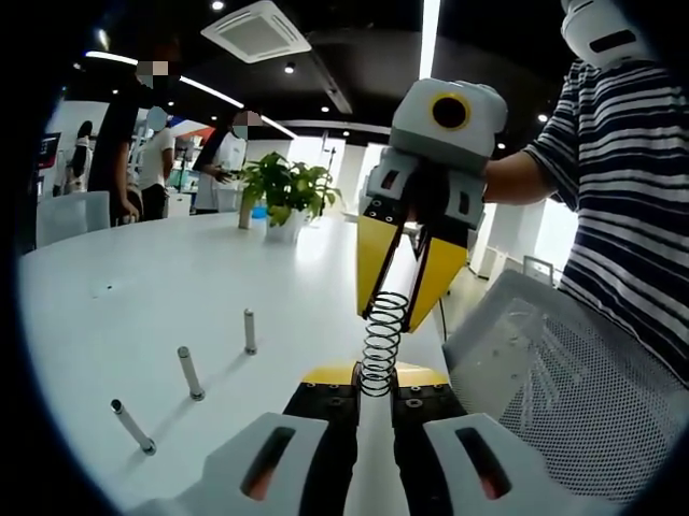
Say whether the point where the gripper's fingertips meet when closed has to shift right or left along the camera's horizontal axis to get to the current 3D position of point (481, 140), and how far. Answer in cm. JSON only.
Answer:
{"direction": "right", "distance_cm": 7.6}

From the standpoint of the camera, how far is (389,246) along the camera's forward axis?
101mm

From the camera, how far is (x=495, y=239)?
368.6 cm

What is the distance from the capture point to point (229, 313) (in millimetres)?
298

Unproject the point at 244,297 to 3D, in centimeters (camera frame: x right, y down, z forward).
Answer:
(-21.3, 5.8, 35.8)

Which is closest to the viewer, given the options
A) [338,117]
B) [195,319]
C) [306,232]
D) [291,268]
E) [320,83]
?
[195,319]

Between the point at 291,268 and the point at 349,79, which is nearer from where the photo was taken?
the point at 291,268

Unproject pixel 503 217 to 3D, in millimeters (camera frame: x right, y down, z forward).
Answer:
(2519, -852, 3562)

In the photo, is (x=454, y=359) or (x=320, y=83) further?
(x=320, y=83)

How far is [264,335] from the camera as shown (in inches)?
10.89

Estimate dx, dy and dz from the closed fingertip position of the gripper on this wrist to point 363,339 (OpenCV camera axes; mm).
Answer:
(-7, 55, 215)

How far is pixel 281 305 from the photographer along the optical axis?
1.208 ft

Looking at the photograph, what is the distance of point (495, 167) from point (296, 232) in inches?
27.43

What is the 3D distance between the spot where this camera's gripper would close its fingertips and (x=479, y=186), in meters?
0.140

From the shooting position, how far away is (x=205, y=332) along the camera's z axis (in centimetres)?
23.6

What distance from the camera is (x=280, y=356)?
248mm

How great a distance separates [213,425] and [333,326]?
0.785ft

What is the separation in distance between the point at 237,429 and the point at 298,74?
3.921 meters

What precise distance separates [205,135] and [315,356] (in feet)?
18.480

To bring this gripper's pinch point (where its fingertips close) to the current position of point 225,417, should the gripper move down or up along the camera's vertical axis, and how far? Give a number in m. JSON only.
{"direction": "down", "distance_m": 0.078}

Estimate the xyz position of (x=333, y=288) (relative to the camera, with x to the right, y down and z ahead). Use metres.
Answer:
(-0.071, 0.054, 0.497)

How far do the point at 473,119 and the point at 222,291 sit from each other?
1.414 ft

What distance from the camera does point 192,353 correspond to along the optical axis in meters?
0.193

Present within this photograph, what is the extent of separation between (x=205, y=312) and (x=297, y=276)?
0.836 feet

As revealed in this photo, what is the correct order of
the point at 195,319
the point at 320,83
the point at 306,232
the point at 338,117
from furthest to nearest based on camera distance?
the point at 338,117, the point at 320,83, the point at 306,232, the point at 195,319

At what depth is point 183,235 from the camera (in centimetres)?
60.0

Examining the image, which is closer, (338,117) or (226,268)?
(226,268)
